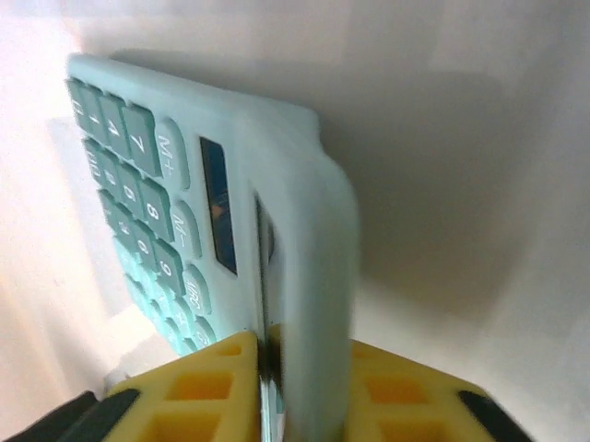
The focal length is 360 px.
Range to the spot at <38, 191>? Roughly 24.4 cm
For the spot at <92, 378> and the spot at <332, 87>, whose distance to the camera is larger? The spot at <92, 378>
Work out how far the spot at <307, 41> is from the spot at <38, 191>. Roughly 24.2 cm
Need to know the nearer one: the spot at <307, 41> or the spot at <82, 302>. The spot at <307, 41>
